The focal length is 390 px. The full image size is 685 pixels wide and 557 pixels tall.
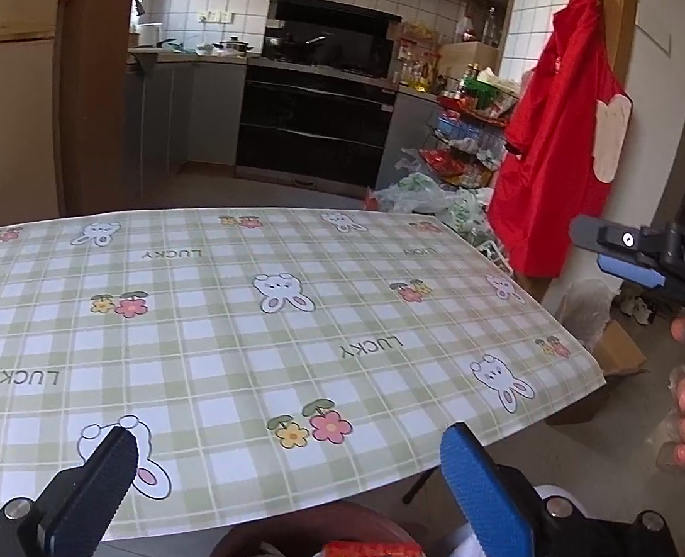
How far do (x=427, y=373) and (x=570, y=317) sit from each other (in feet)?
3.260

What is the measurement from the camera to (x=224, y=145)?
2.269 m

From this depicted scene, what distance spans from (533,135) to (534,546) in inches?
47.88

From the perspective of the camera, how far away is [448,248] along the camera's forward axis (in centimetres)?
82.5

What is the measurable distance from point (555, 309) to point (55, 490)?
4.590 feet

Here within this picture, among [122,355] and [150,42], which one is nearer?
[122,355]

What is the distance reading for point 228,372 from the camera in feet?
1.250

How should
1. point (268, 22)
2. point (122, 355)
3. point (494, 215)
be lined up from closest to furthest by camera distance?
point (122, 355), point (494, 215), point (268, 22)

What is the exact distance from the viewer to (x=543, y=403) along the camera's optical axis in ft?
1.530

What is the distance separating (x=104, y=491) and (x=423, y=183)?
5.919 ft

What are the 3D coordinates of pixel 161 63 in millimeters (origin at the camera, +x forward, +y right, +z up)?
(1471, -797, 1041)

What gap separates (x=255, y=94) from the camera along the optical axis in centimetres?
211.3

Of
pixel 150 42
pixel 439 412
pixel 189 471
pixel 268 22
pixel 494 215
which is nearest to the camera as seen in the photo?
pixel 189 471

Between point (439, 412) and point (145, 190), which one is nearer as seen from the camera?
point (439, 412)

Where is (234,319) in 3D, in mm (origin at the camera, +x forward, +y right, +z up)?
(457, -131, -49)

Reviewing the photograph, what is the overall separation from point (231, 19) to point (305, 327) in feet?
9.010

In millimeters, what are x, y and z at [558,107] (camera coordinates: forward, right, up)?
(894, 623, 487)

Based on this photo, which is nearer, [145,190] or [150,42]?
[145,190]

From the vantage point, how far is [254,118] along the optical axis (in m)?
2.194

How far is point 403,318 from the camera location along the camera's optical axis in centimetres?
54.7

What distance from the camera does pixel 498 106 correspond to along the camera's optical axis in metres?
1.635

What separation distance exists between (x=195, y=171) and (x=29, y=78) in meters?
1.694

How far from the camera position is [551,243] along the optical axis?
102.4 cm
